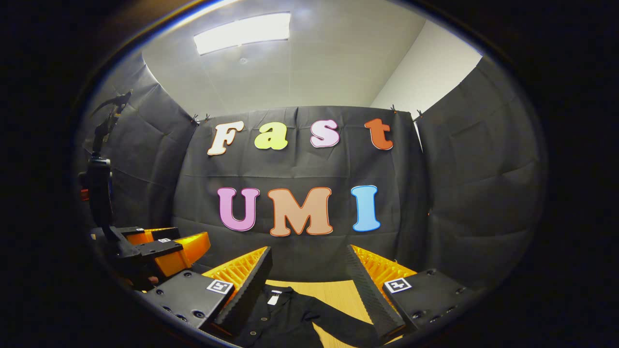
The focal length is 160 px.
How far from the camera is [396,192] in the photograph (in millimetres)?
857

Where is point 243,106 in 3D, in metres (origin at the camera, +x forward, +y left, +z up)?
(2.074, 0.980, 1.499)

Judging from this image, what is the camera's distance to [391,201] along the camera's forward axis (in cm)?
85.5

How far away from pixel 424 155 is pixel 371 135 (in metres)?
0.449

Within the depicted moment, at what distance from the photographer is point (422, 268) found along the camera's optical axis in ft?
2.509

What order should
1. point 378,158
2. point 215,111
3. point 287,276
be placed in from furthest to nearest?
point 215,111 → point 378,158 → point 287,276

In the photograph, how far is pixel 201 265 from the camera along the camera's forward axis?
0.804 metres

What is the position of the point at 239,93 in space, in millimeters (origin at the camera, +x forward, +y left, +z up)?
(1767, 962, 1596)

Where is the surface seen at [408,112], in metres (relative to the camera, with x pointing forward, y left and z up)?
(1.006, -0.886, 0.755)

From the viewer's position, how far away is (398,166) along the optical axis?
885 millimetres

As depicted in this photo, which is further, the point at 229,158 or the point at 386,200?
the point at 229,158

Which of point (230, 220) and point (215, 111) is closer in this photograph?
point (230, 220)

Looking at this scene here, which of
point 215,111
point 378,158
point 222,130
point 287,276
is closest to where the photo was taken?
point 287,276

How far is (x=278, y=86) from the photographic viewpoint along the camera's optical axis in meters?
1.759

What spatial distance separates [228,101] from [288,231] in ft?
7.737

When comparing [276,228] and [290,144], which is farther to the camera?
[290,144]

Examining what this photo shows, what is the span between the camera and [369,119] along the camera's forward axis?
39.67 inches

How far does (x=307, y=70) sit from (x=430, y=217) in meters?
2.215

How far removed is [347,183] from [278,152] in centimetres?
48.7

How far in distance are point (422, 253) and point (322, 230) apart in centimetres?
74.8

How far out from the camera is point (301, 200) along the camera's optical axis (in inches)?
35.51

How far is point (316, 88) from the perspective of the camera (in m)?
1.827

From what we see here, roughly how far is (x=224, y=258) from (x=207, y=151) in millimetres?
893
